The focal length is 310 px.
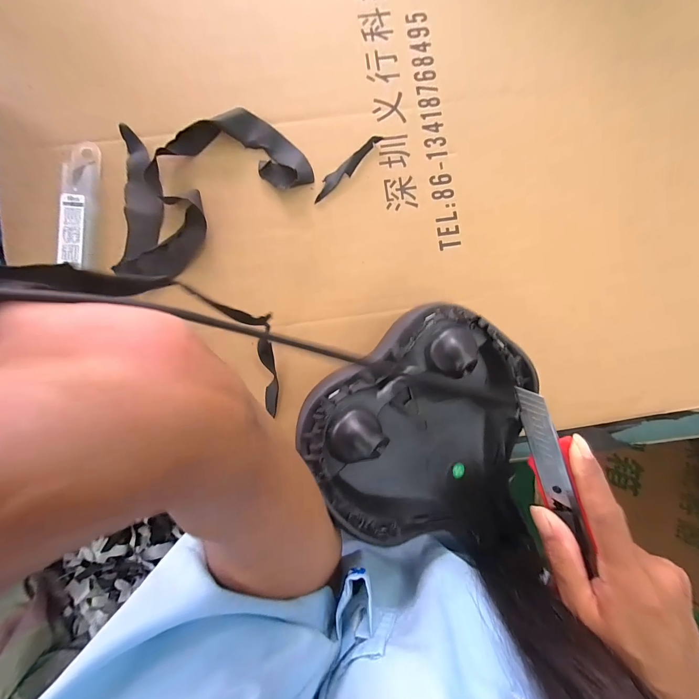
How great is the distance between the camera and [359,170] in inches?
10.53

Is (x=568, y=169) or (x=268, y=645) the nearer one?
(x=268, y=645)

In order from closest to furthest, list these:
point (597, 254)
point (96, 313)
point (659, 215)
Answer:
point (96, 313) < point (659, 215) < point (597, 254)

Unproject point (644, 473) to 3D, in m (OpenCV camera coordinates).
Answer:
(0.692, 0.290, 0.726)

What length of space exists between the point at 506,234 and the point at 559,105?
209 mm

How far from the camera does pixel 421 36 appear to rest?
0.899 feet

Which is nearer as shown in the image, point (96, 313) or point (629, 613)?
point (96, 313)

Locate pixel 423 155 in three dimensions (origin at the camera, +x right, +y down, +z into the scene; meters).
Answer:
(0.065, -0.170, 0.271)

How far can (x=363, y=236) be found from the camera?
268mm

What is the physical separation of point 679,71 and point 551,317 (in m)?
0.349

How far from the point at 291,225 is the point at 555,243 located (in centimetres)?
52.9

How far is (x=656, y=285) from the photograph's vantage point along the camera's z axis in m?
0.434

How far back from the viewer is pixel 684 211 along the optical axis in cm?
39.0

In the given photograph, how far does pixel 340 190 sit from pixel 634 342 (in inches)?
19.76

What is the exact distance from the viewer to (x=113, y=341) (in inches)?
2.91

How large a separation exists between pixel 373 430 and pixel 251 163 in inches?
9.50

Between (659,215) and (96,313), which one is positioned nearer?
(96,313)

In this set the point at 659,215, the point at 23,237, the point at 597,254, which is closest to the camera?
the point at 23,237

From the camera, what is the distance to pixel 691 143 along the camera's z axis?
0.368m

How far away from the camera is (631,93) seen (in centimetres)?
40.9

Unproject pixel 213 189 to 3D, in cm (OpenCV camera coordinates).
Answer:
(-11.4, -13.5, 25.9)

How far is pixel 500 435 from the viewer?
9.08 inches

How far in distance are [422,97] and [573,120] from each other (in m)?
0.373
